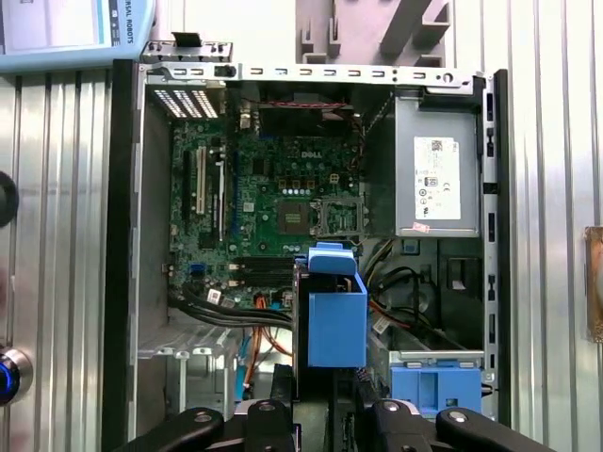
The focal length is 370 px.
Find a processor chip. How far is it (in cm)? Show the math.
Location: (294, 223)
Endpoints: (293, 201), (293, 234)
Size in the image = 234 - 201 = 33 px
Physical size ≈ 4.1 cm
Distance = focal length * physical size / size in the image = 370 * 4.1 / 33 = 46.0 cm
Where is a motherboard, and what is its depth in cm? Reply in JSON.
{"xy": [256, 197], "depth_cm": 48.4}
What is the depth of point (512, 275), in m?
0.333
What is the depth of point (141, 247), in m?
0.371
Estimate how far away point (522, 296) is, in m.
0.504
